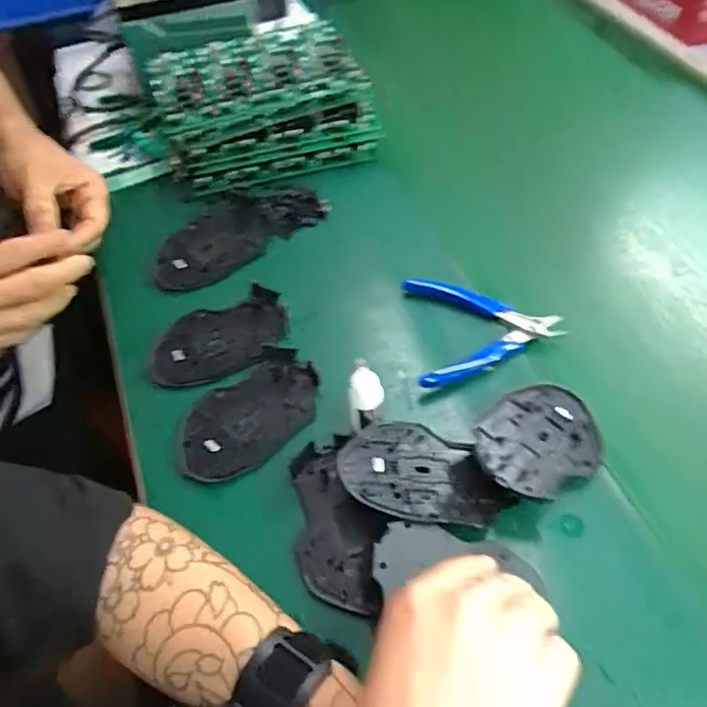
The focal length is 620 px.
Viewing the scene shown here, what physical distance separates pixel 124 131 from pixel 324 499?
1.635 ft

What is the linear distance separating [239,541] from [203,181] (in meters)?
0.38

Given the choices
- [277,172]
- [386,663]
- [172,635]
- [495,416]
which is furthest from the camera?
[277,172]

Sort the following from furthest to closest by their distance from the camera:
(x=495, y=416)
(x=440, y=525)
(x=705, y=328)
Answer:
(x=705, y=328), (x=495, y=416), (x=440, y=525)

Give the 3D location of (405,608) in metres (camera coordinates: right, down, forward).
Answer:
(0.022, 0.109, 0.264)

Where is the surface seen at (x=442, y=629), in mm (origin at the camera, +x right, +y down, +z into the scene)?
(38, 116, 261)

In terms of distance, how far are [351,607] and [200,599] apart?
9.6 cm

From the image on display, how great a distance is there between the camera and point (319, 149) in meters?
0.64

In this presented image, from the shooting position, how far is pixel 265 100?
599mm

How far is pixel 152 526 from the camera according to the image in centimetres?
34.8

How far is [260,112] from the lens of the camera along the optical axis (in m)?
0.60

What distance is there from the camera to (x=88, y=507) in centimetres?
35.0

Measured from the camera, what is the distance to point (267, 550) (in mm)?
397

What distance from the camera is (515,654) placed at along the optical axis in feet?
0.86

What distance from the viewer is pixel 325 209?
1.958 feet

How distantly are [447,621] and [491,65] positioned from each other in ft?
2.85

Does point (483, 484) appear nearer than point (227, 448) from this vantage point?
Yes

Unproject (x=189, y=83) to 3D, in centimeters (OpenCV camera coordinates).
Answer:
(-15.9, -26.2, 60.1)

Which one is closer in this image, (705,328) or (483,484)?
(483,484)

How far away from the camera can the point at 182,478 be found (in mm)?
431

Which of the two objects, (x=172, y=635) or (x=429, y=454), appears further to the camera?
(x=429, y=454)

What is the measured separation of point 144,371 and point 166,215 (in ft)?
0.62

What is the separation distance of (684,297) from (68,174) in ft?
1.75
